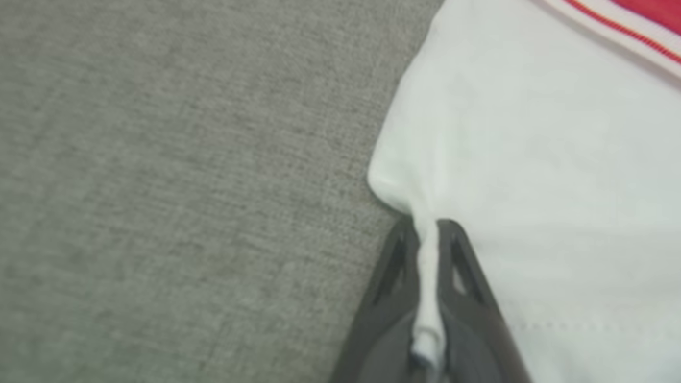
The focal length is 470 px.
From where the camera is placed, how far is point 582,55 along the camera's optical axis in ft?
0.399

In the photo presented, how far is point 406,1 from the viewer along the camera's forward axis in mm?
135

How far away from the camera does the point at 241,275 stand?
0.304 ft

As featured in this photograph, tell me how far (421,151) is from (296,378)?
0.054 meters

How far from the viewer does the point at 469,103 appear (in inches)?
4.50

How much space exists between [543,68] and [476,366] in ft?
0.286

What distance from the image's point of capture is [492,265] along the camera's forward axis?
92 mm

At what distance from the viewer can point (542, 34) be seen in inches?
4.99

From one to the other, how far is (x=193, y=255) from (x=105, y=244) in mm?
16

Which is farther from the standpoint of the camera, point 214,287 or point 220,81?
point 220,81

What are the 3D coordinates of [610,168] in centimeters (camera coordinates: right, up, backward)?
(6.4, 0.6, -10.2)

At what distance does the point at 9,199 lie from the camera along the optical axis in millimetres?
101

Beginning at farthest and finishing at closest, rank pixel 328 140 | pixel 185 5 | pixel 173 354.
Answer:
pixel 185 5 → pixel 328 140 → pixel 173 354

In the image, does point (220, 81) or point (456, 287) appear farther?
point (220, 81)

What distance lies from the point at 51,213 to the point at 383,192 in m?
0.063

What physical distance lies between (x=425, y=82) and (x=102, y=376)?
0.089 m

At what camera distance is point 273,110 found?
0.113 meters

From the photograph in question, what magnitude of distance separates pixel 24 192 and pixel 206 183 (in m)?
0.033

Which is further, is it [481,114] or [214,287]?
[481,114]

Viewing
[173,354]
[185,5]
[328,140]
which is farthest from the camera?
[185,5]

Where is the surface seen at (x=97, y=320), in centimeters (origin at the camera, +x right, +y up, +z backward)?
(-4.1, -2.2, -8.9)

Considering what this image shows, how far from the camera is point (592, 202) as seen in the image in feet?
0.323

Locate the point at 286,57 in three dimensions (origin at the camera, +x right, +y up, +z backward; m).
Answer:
(-0.012, 0.033, -0.122)
